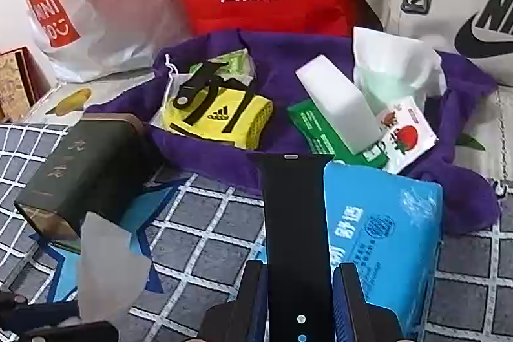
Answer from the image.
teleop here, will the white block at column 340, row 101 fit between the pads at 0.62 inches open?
No.
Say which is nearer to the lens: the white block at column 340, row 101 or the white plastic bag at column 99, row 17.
white block
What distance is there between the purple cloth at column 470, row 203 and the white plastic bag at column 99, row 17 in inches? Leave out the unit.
19.0
